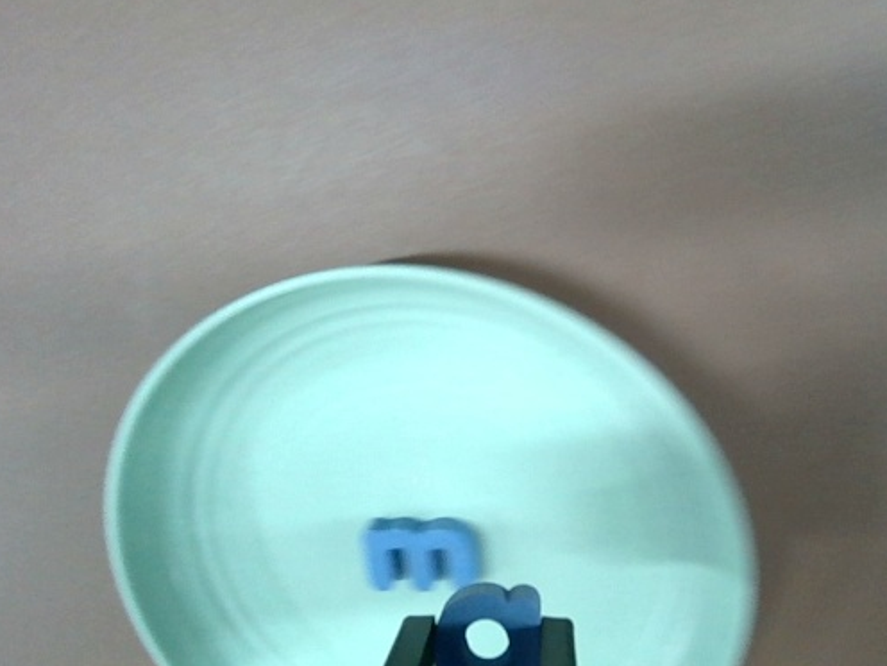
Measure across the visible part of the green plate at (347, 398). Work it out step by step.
True size ≈ 19.0 cm
Opposite edges: (106, 496), (741, 499)
Size in the image = √((741 − 106)² + (499 − 496)²) = 635 px
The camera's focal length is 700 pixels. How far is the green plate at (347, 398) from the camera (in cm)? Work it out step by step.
Depth = focal length × true size ÷ size in the image = 700 × 19.0 ÷ 635 = 20.9 cm
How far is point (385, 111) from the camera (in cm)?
18.8
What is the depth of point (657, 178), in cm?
18.6
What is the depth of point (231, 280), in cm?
21.1
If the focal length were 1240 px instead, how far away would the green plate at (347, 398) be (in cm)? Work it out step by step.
Depth = focal length × true size ÷ size in the image = 1240 × 19.0 ÷ 635 = 37.1 cm
